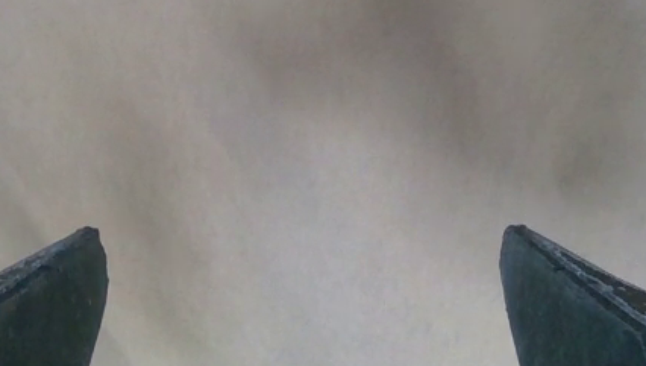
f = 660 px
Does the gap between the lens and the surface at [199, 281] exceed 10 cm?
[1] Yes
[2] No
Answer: 1
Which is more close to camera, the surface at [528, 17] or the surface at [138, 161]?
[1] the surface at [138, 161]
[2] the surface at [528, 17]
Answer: 2
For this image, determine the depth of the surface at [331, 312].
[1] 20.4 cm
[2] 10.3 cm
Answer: 1
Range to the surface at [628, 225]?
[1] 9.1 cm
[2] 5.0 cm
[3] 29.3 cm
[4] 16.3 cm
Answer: 4
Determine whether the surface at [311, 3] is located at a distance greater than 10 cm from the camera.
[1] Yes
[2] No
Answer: 1
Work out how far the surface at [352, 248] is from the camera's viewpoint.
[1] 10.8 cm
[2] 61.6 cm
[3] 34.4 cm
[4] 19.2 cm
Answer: 4
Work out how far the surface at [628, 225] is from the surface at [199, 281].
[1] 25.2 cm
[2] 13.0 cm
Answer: 2
